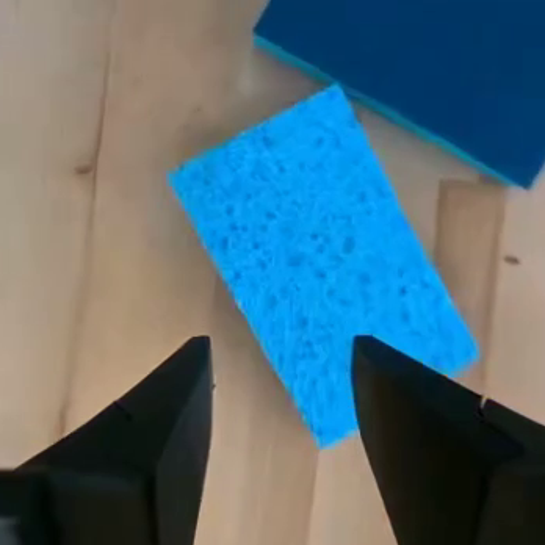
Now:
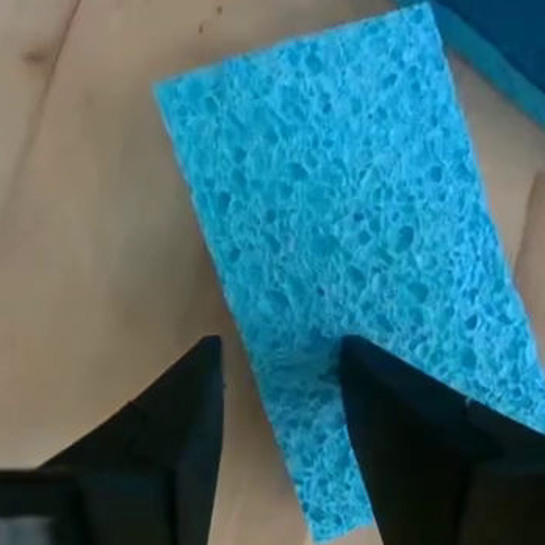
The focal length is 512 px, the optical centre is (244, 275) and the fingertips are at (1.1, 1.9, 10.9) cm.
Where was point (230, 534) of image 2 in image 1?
[267, 457]
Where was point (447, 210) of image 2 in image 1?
[374, 220]
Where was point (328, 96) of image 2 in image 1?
[280, 161]
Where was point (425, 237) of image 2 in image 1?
[362, 241]
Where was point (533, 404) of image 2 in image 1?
[454, 338]
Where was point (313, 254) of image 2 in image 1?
[288, 266]
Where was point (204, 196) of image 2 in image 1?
[211, 241]
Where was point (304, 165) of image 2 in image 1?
[273, 209]
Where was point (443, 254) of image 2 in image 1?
[377, 250]
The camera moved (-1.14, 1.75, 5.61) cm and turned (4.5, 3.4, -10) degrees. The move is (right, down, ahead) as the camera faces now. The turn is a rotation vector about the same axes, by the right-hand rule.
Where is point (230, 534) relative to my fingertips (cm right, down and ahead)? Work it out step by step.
In image 1: (267, 457)
Lens distortion: small
With the camera's turn undone = (267, 457) rotated by (-4.5, -3.4, 10) degrees = (200, 502)
Parallax in y = 502 - 534 = -32 px
Pixels from centre = 502 - 275 = 227 px
Depth = (focal length * move down - pixels from centre * move ahead) / parallax = (512 * 1.75 - 227 * 5.61) / (-32) = (896 - 1273.47) / (-32) = -377.47 / (-32) = 11.8 cm
Right of the camera = (x - centre x) * depth / focal length = (230 - 244) * 11.8 / 512 = -0.3 cm
Down from the camera = (y - centre y) * depth / focal length = (534 - 275) * 11.8 / 512 = 6.0 cm
Offset = (right, down, depth) - fingertips = (-0.3, 6.0, 11.8) - (1.1, 1.9, 10.9) = (-1.4, 4.1, 0.9) cm
Between the fingers? no
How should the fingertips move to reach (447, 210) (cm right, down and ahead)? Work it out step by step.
In image 1: (374, 220)
Lens distortion: small
With the camera's turn undone = (374, 220) rotated by (-4.5, -3.4, 10) degrees = (346, 281)
Parallax in x = 346 - 447 = -101 px
Pixels from centre = 346 - 244 = 102 px
Depth = (focal length * move right - pixels from centre * move ahead) / parallax = (512 * (-1.14) - 102 * 5.61) / (-101) = (-583.68 - 572.22) / (-101) = -1155.9 / (-101) = 11.4 cm
Right of the camera = (x - centre x) * depth / focal length = (447 - 244) * 11.4 / 512 = 4.5 cm
Down from the camera = (y - centre y) * depth / focal length = (210 - 275) * 11.4 / 512 = -1.4 cm
Offset = (right, down, depth) - fingertips = (4.5, -1.4, 11.4) - (1.1, 1.9, 10.9) = (3.4, -3.3, 0.5) cm
Between the fingers? no
